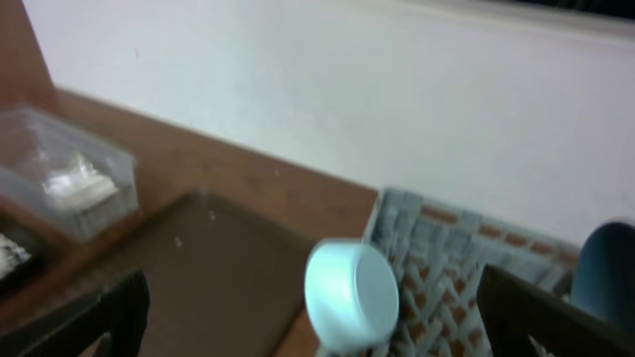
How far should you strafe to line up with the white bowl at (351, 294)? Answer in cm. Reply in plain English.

Centering the tool tip on the white bowl at (351, 294) calls for a sideways translation of 3.4 centimetres right.

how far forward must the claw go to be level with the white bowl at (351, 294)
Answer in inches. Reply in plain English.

The white bowl at (351, 294) lies ahead of the gripper tips, along the gripper axis, by 6.3 inches.

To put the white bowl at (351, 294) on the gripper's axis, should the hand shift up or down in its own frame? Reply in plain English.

In the tool frame, pointing straight at the white bowl at (351, 294) requires the gripper to move down.

